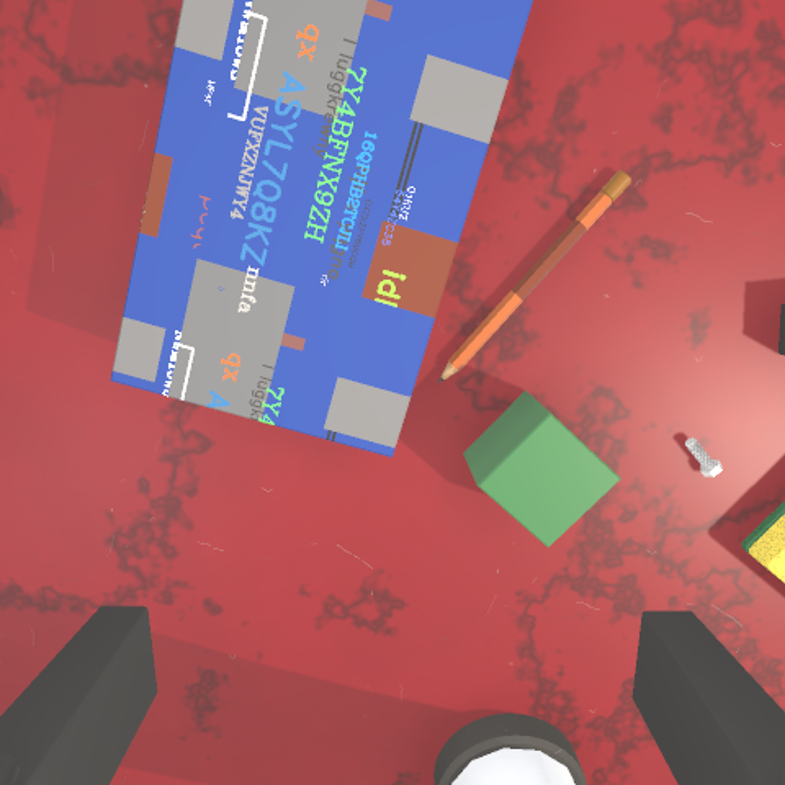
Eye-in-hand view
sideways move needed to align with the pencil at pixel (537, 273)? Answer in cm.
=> 7.1 to the right
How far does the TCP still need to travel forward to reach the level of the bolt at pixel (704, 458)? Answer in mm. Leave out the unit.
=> 205
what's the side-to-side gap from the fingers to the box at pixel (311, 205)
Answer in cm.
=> 3.3 to the left
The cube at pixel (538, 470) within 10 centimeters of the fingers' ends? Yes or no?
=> no
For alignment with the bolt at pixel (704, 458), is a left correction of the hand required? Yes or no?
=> no
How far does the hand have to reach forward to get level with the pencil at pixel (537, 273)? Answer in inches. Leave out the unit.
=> 8.0
